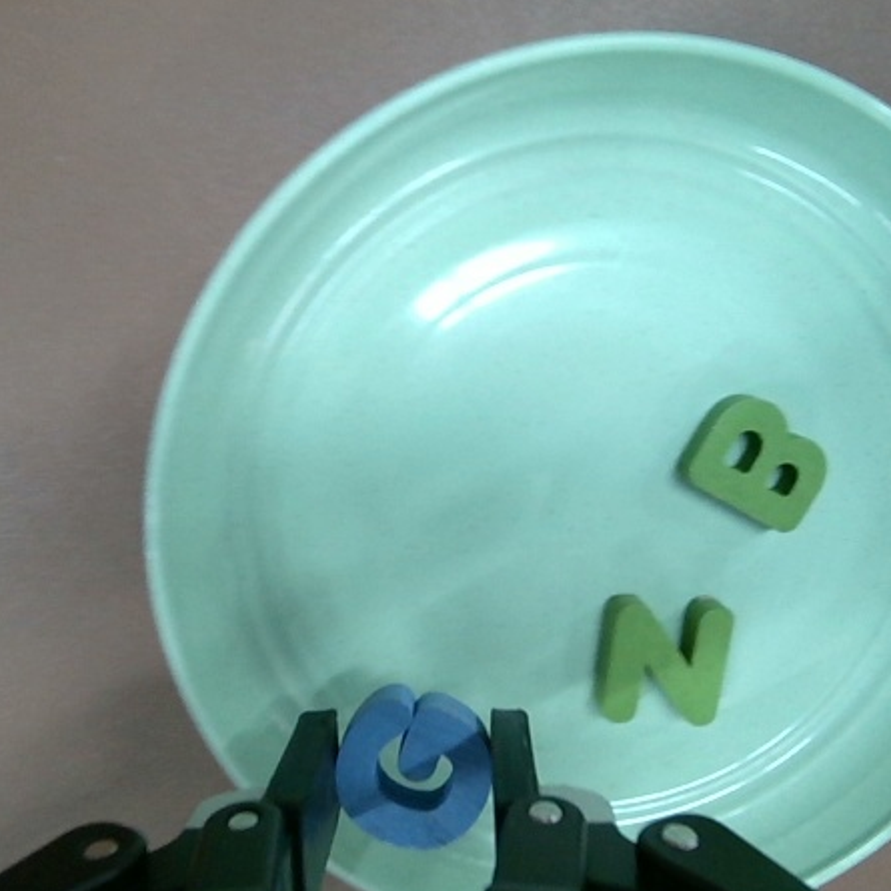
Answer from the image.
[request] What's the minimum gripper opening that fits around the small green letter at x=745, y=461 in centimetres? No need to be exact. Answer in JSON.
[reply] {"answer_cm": 3}
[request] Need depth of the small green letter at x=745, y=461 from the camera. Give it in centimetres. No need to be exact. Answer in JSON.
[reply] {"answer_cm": 18}
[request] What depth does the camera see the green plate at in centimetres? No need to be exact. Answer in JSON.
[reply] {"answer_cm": 18}
